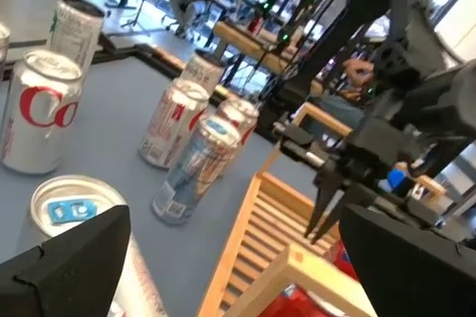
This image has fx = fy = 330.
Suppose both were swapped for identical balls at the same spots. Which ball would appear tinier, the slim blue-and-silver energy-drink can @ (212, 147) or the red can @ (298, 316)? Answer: The slim blue-and-silver energy-drink can.
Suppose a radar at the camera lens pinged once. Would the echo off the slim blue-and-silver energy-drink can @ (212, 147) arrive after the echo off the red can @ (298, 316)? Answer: Yes.
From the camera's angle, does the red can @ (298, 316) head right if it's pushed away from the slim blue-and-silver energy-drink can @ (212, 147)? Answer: Yes.
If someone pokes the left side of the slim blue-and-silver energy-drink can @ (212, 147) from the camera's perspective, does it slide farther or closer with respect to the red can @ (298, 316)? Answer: Closer.
